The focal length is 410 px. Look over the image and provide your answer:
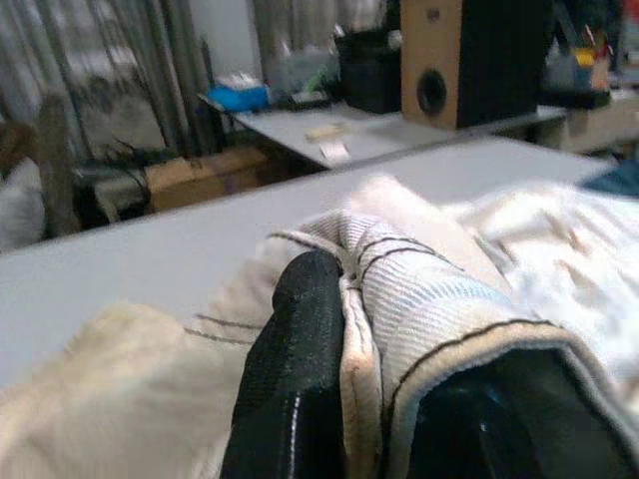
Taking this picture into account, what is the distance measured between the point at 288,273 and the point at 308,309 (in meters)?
0.016

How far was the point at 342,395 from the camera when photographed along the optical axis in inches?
2.26

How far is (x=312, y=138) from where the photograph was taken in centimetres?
101.9

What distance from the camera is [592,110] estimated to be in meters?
0.987

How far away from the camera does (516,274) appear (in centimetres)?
30.2

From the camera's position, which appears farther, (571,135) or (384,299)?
(571,135)

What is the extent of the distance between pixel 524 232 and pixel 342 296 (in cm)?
31.0

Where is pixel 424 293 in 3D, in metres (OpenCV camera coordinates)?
(0.015, 0.008, 0.062)

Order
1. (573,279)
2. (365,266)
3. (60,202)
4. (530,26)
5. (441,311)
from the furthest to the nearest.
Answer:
1. (60,202)
2. (530,26)
3. (573,279)
4. (365,266)
5. (441,311)

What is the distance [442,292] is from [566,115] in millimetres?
1224

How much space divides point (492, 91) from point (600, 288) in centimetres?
78.7

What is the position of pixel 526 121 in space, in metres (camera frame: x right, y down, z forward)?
(0.504, -0.291, 1.006)

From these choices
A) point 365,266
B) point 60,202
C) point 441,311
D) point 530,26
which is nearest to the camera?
point 441,311

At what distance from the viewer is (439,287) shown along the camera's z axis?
0.062 meters

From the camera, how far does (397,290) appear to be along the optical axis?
0.217ft

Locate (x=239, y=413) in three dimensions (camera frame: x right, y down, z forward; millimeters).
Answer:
(-12, 25, 58)

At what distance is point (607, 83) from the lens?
3.673 feet

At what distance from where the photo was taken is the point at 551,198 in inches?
14.25

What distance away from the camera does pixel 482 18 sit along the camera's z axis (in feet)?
2.814

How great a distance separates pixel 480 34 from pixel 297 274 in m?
0.973

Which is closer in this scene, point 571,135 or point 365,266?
point 365,266

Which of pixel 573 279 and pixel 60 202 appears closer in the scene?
pixel 573 279

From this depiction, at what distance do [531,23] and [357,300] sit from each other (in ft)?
3.516
